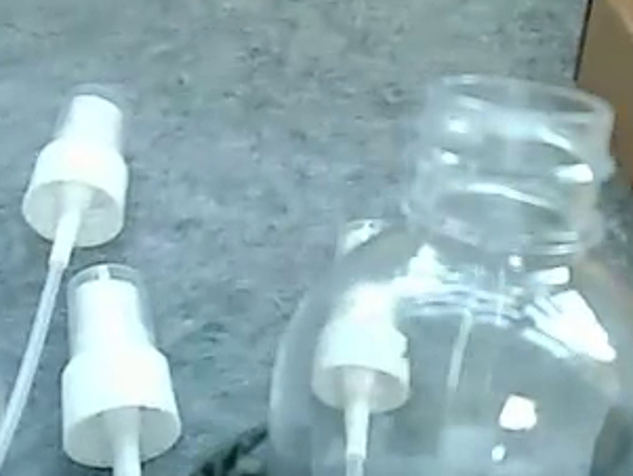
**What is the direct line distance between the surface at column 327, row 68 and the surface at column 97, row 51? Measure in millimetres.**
68

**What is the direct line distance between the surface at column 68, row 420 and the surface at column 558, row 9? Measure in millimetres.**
194

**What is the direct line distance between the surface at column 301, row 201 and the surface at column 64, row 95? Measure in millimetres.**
80

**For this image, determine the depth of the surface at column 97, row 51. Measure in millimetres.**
292

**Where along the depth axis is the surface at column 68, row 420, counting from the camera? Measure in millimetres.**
194

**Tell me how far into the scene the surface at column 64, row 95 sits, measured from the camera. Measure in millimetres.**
281

